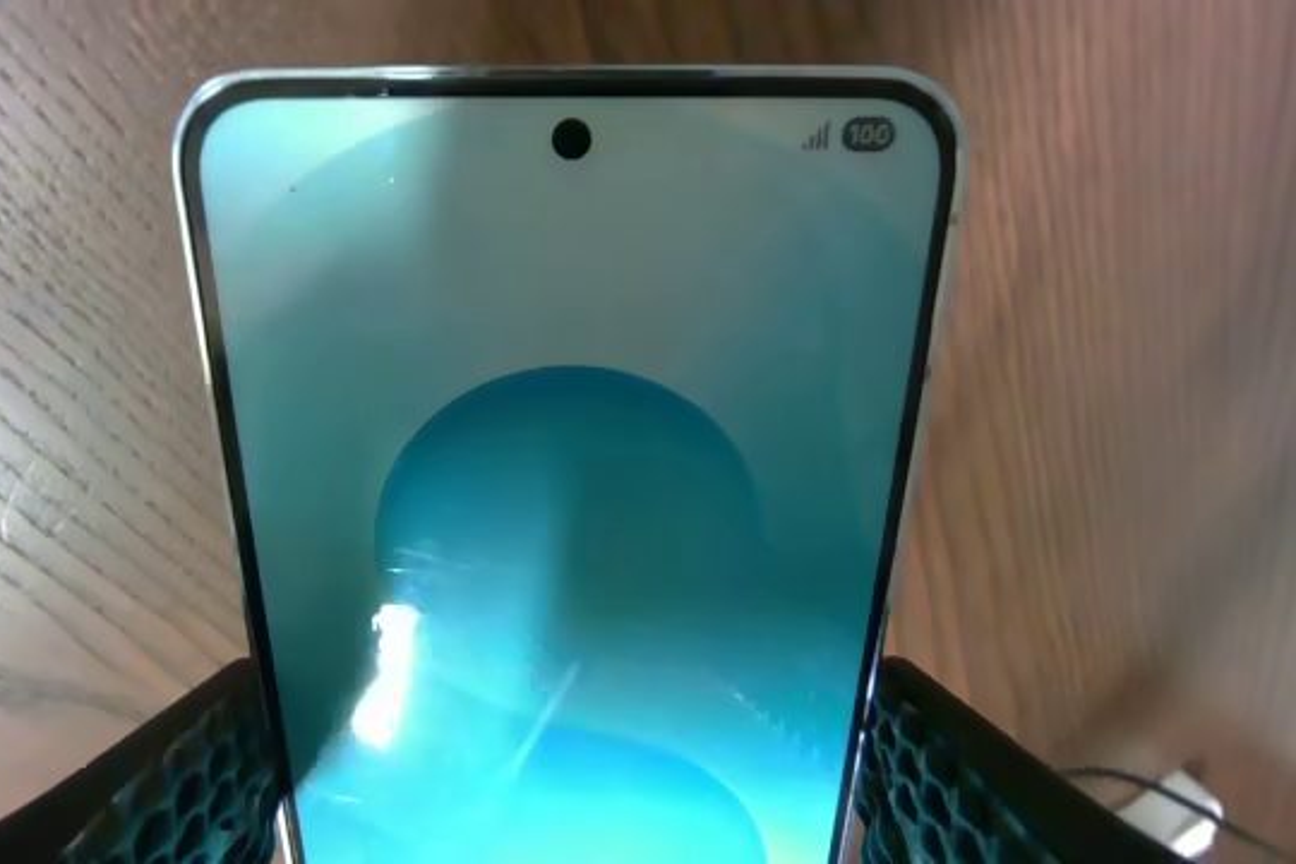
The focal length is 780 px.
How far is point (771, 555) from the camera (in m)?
0.08
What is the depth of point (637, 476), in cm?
7.9
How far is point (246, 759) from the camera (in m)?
0.09
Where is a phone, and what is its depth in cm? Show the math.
Location: (565, 279)
Opposite edges: (226, 465), (910, 465)
Apparent size = 910 - 226 = 684 px
True size ~ 6.9 cm
Depth = focal length * true size / apparent size = 780 * 6.9 / 684 = 7.9 cm
